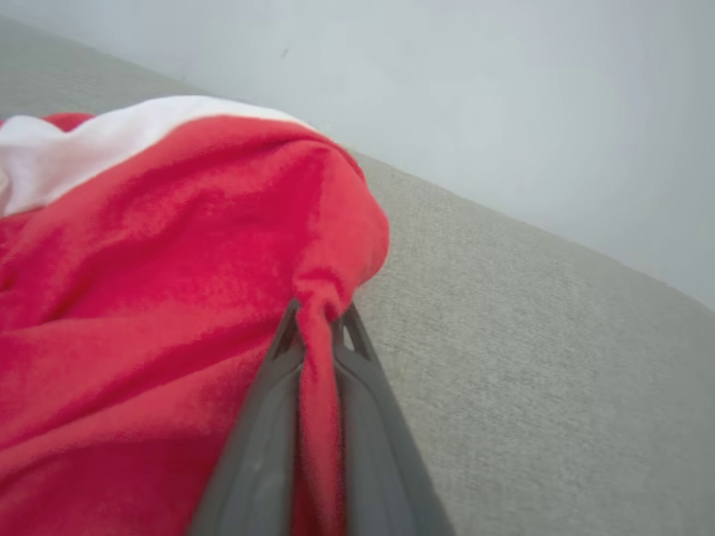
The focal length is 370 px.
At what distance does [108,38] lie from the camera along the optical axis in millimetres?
415

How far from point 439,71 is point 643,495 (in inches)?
14.55

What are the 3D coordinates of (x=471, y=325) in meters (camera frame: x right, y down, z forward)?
(0.054, 0.027, 0.174)

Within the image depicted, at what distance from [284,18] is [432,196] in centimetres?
26.1

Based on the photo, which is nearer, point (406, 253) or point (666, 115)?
point (406, 253)

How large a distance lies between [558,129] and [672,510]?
1.137 ft

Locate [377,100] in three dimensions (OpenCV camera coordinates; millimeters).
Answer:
(21, -177, 401)

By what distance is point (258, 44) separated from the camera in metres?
0.391

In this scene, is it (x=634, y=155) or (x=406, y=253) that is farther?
(x=634, y=155)

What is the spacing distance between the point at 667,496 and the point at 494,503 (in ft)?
0.281

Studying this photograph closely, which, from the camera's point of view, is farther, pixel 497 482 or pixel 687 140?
pixel 687 140

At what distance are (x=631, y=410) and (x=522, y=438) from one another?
7.1 cm

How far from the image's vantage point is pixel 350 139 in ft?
1.408

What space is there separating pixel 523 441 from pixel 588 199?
1.192 ft

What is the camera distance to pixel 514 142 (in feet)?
1.307

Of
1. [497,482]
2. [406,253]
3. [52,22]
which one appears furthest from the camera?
[52,22]

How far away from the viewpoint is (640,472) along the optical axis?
0.482 ft

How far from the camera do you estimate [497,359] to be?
164mm

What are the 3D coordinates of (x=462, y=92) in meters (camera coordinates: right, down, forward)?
(0.104, -0.175, 0.381)

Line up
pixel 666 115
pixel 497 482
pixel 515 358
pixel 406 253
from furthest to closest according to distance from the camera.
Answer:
1. pixel 666 115
2. pixel 406 253
3. pixel 515 358
4. pixel 497 482

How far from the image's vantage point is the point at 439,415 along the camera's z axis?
0.443 ft

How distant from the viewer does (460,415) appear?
0.138m

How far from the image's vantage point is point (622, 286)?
0.257 metres
